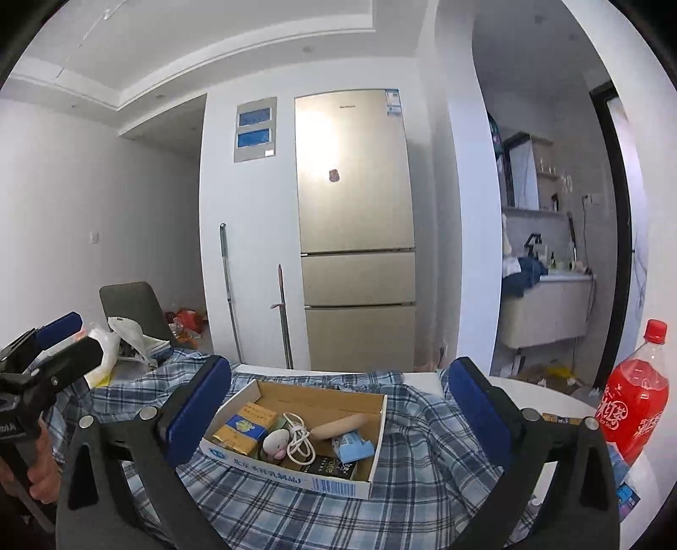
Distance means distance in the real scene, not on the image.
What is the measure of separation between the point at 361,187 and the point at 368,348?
75.8 centimetres

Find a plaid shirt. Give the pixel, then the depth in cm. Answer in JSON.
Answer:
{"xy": [423, 427], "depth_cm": 32.0}

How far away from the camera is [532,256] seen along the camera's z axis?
58.12 inches

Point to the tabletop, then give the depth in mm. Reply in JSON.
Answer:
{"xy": [546, 391], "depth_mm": 358}

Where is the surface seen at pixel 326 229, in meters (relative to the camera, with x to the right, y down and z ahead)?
(-0.048, -0.241, 1.168)

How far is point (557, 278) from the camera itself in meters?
1.102

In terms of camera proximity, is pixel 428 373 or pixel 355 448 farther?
pixel 428 373

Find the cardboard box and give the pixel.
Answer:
[295,468]

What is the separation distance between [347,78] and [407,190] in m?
1.170

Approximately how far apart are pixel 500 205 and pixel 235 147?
179.1 centimetres

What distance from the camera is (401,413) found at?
1.262 ft

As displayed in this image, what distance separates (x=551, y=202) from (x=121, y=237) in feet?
13.200

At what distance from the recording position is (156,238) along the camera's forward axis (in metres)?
2.579

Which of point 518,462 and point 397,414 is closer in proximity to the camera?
point 518,462

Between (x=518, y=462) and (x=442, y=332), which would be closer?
(x=518, y=462)

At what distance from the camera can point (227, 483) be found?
0.771 feet

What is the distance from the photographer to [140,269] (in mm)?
2344

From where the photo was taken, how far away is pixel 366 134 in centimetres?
107.5

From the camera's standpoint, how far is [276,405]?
0.422 metres

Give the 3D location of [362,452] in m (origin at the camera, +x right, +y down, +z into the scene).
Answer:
(0.030, 0.202, 0.262)

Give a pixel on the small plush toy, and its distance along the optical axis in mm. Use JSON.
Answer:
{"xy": [275, 442], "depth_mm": 275}
